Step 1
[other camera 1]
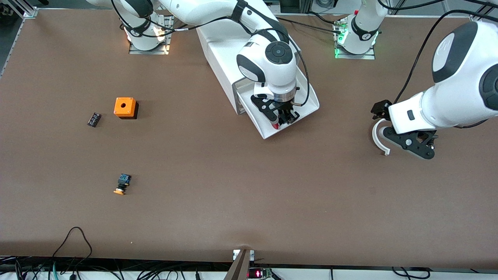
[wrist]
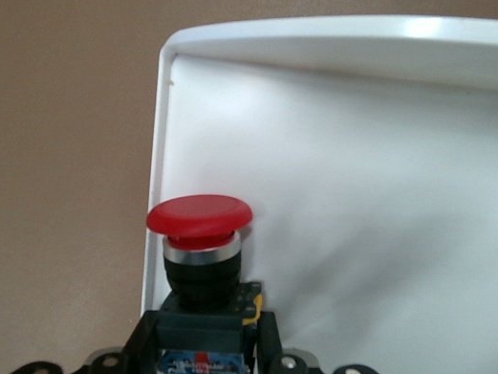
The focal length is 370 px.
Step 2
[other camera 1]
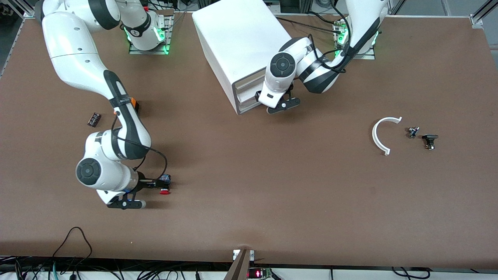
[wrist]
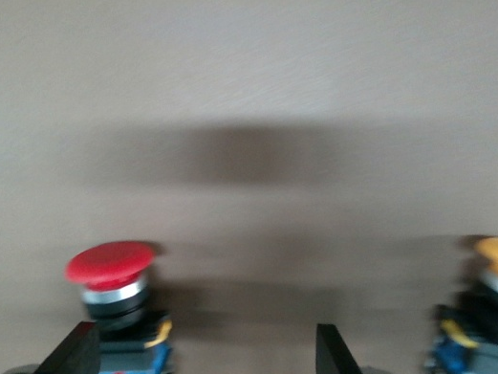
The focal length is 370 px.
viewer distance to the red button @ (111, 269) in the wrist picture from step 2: 16.0 cm
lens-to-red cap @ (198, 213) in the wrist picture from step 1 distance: 13.4 cm
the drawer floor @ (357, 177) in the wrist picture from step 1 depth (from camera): 15.1 cm
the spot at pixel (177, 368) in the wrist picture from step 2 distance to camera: 19.6 cm
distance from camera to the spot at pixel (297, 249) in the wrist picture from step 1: 16.0 cm
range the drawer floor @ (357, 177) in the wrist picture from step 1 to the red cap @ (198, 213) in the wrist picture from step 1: 6.6 cm
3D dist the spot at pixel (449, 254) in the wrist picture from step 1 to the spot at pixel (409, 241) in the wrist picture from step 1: 1.6 cm
